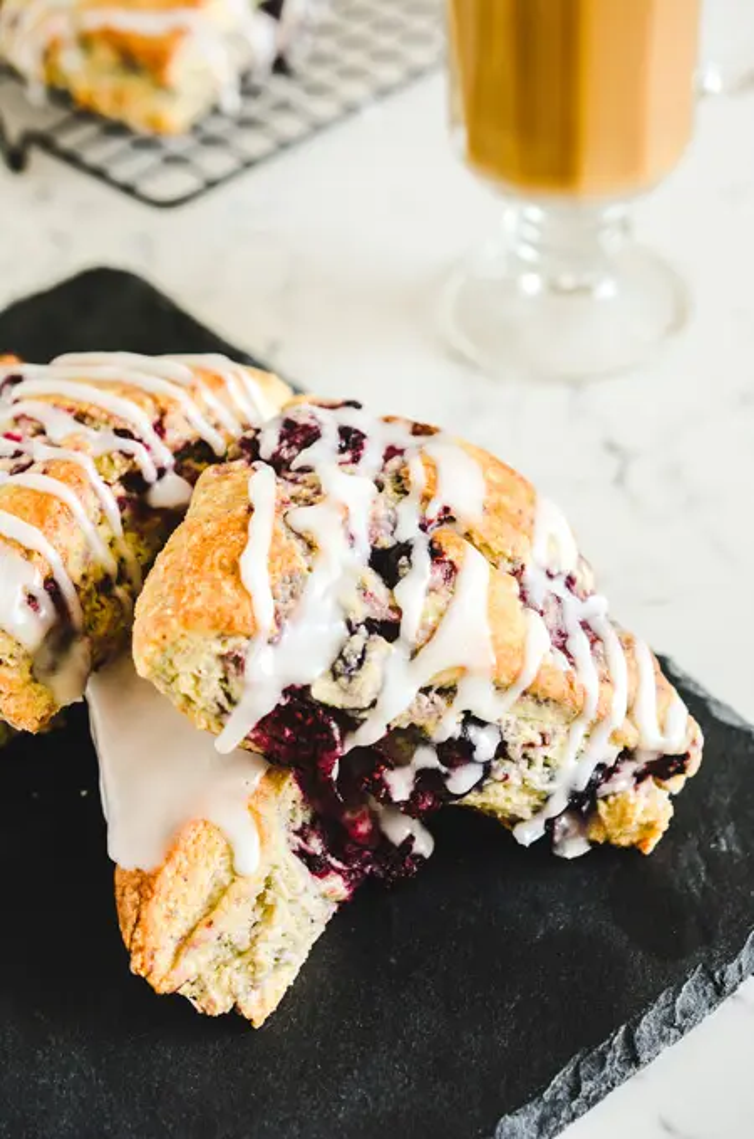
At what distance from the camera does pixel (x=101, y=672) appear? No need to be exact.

~46 cm

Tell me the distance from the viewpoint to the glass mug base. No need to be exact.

~63 cm

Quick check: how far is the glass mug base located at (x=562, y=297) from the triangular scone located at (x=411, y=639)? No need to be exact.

~23 cm

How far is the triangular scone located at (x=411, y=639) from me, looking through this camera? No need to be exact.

~42 cm

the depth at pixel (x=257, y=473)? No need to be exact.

~44 cm

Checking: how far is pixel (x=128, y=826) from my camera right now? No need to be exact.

~43 cm

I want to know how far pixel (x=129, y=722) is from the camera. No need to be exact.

~45 cm

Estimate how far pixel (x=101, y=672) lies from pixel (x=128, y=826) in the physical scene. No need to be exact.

~4 cm

